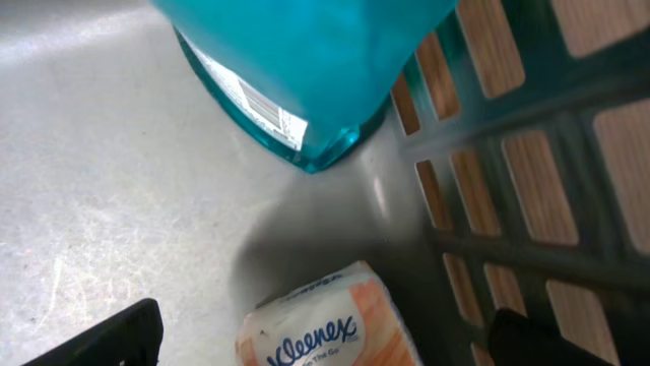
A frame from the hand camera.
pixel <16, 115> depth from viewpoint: 13.1 cm
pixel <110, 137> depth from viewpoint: 13.4 cm
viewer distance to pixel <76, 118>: 13.2 cm
